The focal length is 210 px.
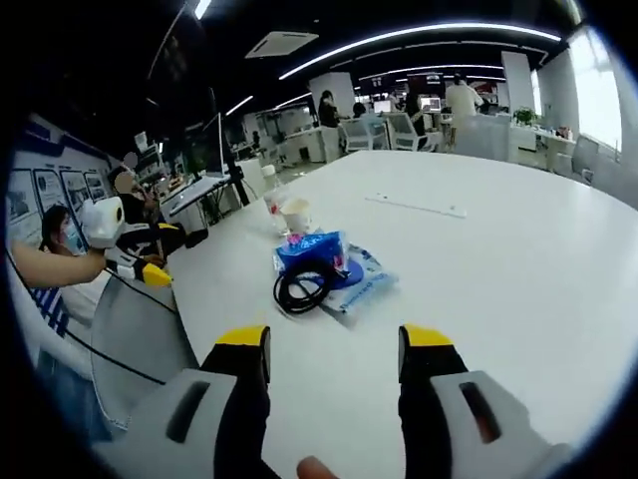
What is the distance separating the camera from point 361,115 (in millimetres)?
2831

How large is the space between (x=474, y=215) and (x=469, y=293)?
24.8 cm

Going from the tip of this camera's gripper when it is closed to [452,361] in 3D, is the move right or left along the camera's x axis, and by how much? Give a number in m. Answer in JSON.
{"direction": "right", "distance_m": 0.037}

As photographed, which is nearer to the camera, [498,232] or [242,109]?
[498,232]

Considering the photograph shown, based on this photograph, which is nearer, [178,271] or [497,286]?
[497,286]

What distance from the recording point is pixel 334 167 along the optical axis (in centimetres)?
100.9

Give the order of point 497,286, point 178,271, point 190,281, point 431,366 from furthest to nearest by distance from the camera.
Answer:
point 178,271, point 190,281, point 497,286, point 431,366

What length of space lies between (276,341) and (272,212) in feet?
1.020

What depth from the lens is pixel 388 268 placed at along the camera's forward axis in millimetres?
352

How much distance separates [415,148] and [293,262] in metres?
2.584

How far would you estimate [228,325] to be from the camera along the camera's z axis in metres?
0.311

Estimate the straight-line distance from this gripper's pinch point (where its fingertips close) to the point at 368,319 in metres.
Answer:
0.168

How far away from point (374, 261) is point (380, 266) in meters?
0.017

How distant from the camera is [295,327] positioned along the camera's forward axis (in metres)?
0.290

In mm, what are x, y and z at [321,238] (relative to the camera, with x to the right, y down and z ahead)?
(-16, 7, 391)

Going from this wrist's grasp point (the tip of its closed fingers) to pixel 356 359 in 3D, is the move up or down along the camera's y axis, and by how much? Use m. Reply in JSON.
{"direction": "down", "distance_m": 0.101}

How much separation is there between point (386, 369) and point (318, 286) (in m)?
0.176

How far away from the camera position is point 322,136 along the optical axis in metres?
3.703

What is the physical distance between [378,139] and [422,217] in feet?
9.557

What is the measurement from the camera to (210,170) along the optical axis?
2.633 feet

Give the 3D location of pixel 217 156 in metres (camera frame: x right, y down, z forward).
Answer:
(-0.426, -0.296, 0.679)

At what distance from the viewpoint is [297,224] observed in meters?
0.454

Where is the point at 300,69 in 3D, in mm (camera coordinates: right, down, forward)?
(-720, -4039, 3957)

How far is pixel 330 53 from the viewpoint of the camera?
3.263 meters

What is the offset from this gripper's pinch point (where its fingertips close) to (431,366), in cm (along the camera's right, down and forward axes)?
(2.9, -0.3, -6.4)

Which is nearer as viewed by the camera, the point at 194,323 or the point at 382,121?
the point at 194,323

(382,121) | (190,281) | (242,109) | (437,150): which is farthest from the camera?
(242,109)
